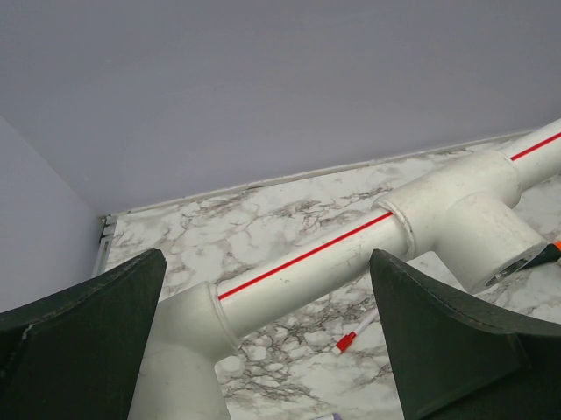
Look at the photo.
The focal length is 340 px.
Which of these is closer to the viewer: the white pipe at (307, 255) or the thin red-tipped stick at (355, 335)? Going with the white pipe.
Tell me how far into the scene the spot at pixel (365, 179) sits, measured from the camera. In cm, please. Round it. The spot at pixel (365, 179) sits about 69 cm away.
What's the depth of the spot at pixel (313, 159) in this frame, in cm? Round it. Somewhere near 71 cm.
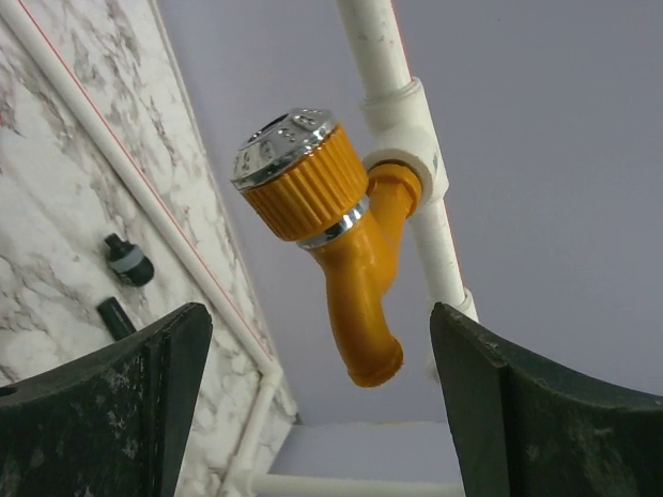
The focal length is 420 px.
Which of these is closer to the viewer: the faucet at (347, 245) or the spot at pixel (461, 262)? Going with the faucet at (347, 245).
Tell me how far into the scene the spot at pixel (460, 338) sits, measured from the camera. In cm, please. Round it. The spot at pixel (460, 338) sits about 11 cm away.
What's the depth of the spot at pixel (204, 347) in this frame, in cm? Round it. Somewhere near 14 cm.
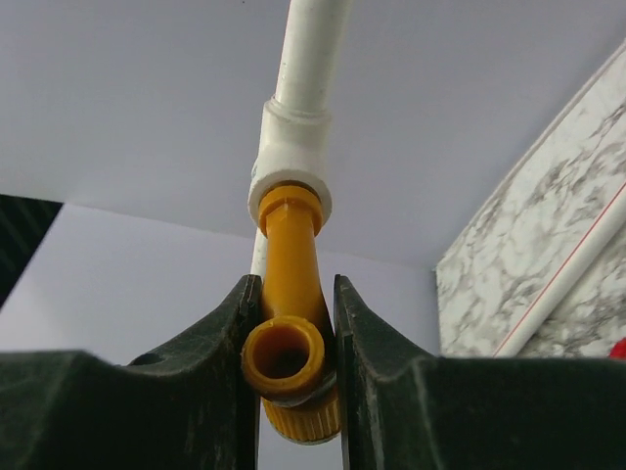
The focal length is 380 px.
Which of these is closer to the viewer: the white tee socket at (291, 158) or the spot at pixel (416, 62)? Going with the white tee socket at (291, 158).
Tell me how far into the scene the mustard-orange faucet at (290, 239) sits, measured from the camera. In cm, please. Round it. The mustard-orange faucet at (290, 239) sits about 14 cm away.
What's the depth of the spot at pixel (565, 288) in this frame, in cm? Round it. Somewhere near 47 cm.
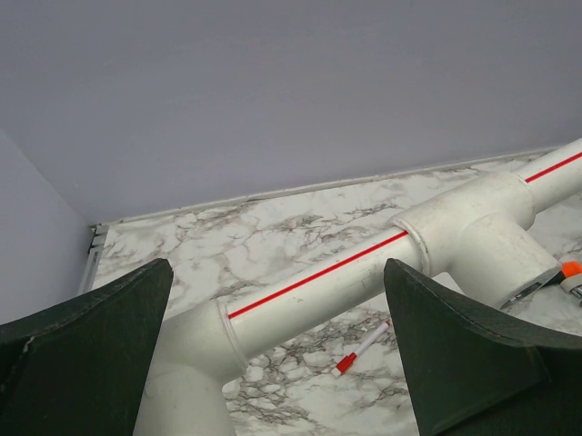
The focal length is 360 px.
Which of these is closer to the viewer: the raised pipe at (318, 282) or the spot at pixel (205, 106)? Going with the raised pipe at (318, 282).
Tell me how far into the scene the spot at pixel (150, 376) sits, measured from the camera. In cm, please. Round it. The spot at pixel (150, 376) sits about 12 cm away.
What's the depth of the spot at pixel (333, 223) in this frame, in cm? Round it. Somewhere near 67 cm.
